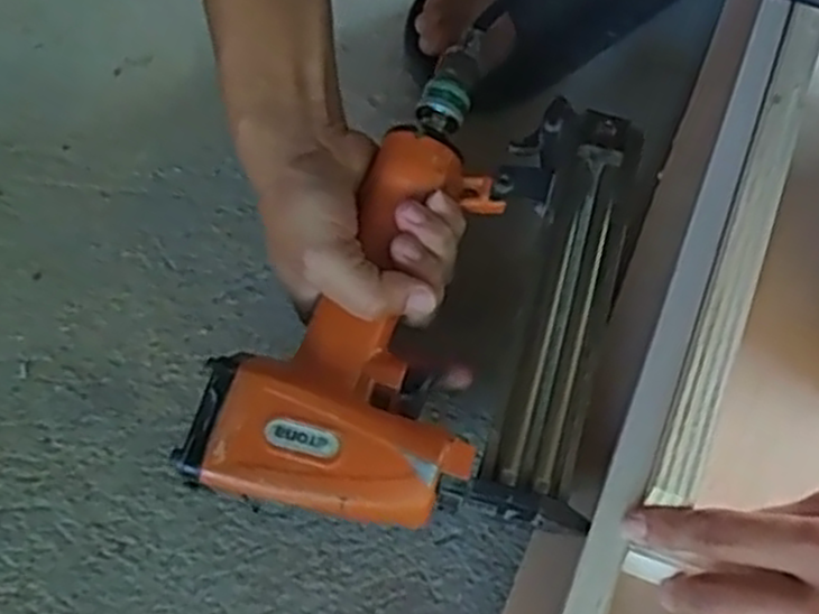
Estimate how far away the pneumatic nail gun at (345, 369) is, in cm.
41.6
